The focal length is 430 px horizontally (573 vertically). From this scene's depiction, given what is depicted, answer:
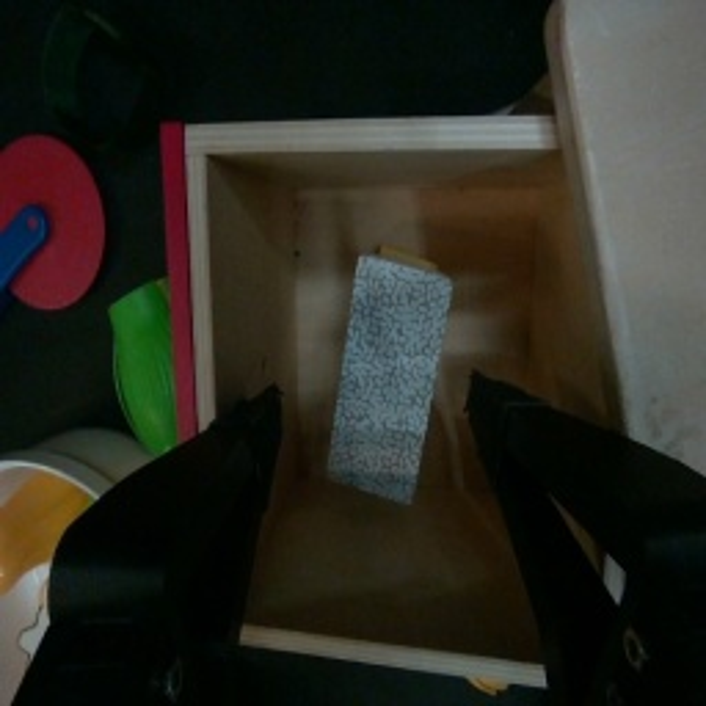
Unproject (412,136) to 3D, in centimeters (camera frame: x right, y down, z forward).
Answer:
(1.5, -4.1, 10.8)

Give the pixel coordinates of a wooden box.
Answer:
[384,401]

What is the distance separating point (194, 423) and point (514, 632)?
0.10 metres

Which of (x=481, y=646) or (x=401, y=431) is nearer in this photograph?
(x=481, y=646)

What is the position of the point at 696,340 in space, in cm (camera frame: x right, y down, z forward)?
(7.5, -0.2, 9.3)

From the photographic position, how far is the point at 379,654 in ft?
0.41

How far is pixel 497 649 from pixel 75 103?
0.787 feet

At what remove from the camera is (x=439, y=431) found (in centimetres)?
20.4

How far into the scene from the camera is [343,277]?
20.1 cm

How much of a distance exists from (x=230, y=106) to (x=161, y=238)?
5.7 cm

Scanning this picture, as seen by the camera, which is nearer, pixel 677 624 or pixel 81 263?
pixel 677 624

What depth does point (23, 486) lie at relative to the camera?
7.23 inches

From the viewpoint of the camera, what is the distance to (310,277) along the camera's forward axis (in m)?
0.20

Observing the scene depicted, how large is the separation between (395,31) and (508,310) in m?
0.11

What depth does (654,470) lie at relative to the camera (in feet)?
0.27

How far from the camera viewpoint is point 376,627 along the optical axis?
0.13 meters

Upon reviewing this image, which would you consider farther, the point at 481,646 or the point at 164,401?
the point at 164,401

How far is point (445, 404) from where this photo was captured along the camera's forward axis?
0.667 ft
